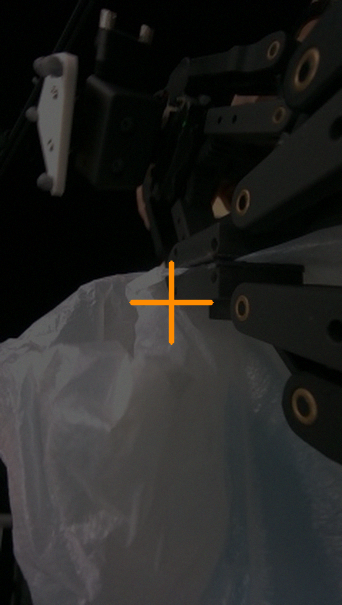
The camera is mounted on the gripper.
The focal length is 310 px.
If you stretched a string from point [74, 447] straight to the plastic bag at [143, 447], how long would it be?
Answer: Around 26 mm, point to point.
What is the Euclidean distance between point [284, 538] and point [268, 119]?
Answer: I'd say 157 mm.
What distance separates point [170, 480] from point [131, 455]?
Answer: Estimated: 20 mm.
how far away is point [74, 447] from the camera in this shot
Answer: Roughly 115 mm.
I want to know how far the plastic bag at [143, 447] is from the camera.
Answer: Looks like 112 mm.
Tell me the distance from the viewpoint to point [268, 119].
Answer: Point [268, 119] sits about 104 mm away.
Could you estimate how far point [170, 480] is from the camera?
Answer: 118 mm or so.
